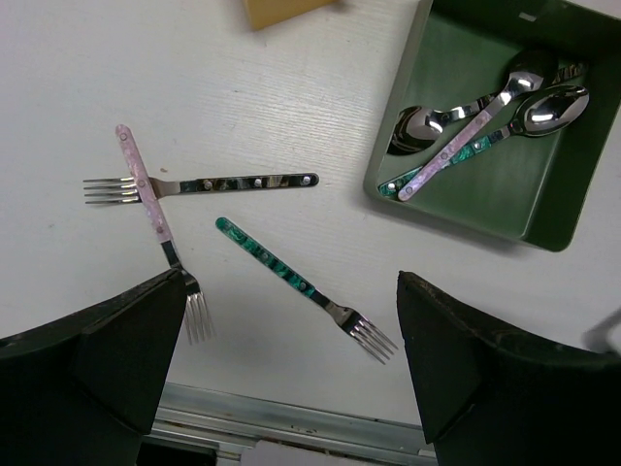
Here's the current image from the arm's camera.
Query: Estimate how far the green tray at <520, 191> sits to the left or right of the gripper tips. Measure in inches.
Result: 8.8 inches right
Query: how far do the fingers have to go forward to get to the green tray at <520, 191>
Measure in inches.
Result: 7.8 inches
